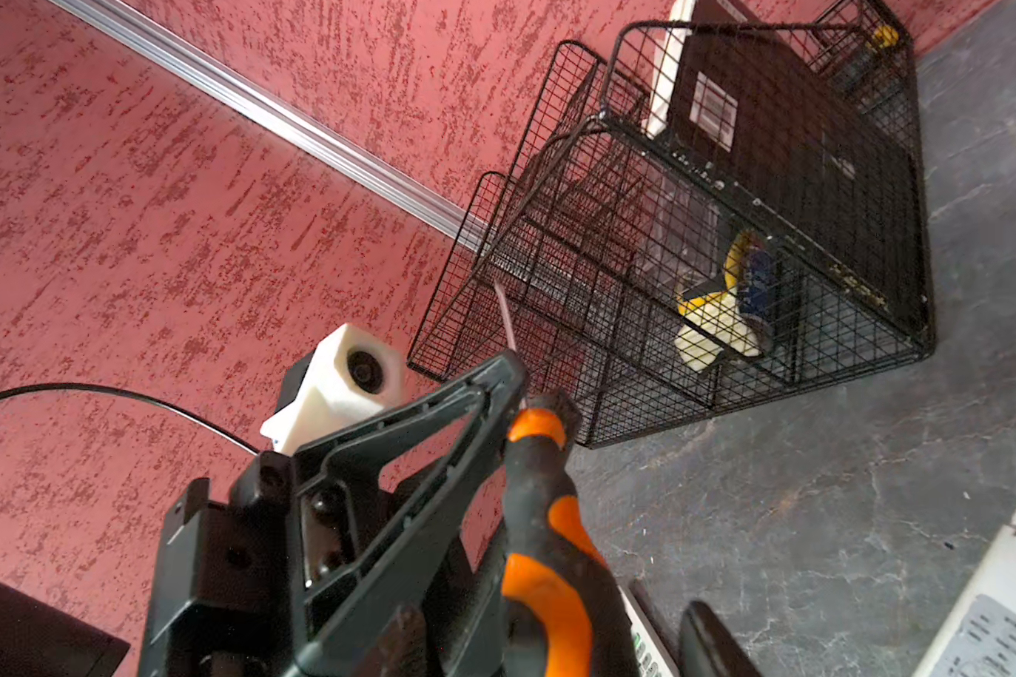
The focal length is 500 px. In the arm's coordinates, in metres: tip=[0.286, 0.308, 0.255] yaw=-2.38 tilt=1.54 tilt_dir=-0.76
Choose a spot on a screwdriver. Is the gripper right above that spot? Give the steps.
Screwdriver: at (570, 664)
Spot straight below the gripper: (539, 630)
Gap right in the image ≈ 0.008 m
Gap up in the image ≈ -0.009 m
Image right, in the arm's axes = (cos(yaw), sin(yaw)) = (cos(-2.38), sin(-2.38)) = (-0.724, -0.690)
Image up, in the arm's axes = (-sin(yaw), cos(yaw)) = (0.690, -0.724)
Move = gap right × image right + gap up × image up = 0.008 × (-0.724, -0.690) + (-0.009) × (0.690, -0.724) = (-0.012, 0.001) m
Target = tip + move = (0.286, 0.308) + (-0.012, 0.001) = (0.274, 0.309) m
Length of the move = √((-0.012)² + 0.001²) = 0.012 m
Lined up (within 0.02 m)? 0.012 < 0.02, so yes
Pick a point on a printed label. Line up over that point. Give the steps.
Printed label: at (1000, 669)
Spot straight below the gripper: (539, 630)
Gap right in the image ≈ -0.011 m (measured parallel to the ground, though from here the point appears right of the landing spot)
Gap up in the image ≈ 0.058 m (measured parallel to the ground, though from here the point appears below the landing spot)
Image right, in the arm's axes = (cos(yaw), sin(yaw)) = (cos(-2.38), sin(-2.38)) = (-0.724, -0.690)
Image up, in the arm's axes = (-sin(yaw), cos(yaw)) = (0.690, -0.724)
Move = gap right × image right + gap up × image up = -0.011 × (-0.724, -0.690) + 0.058 × (0.690, -0.724) = (0.048, -0.034) m
Target = tip + move = (0.286, 0.308) + (0.048, -0.034) = (0.334, 0.274) m
Length of the move = √(0.048² + (-0.034)²) = 0.059 m
Lined up to begin with (within 0.02 m)? 0.059 ≥ 0.02, so no
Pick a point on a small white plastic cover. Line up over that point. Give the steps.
Small white plastic cover: at (328, 405)
Spot straight below the gripper: (539, 630)
Gap right in the image ≈ -0.069 m
Gap up in the image ≈ 0.109 m
Image right, in the arm's axes = (cos(yaw), sin(yaw)) = (cos(-2.38), sin(-2.38)) = (-0.724, -0.690)
Image up, in the arm's axes = (-sin(yaw), cos(yaw)) = (0.690, -0.724)
Move = gap right × image right + gap up × image up = -0.069 × (-0.724, -0.690) + 0.109 × (0.690, -0.724) = (0.125, -0.031) m
Target = tip + move = (0.286, 0.308) + (0.125, -0.031) = (0.411, 0.277) m
Length of the move = √(0.125² + (-0.031)²) = 0.129 m
Lined up to begin with (within 0.02 m)? 0.129 ≥ 0.02, so no
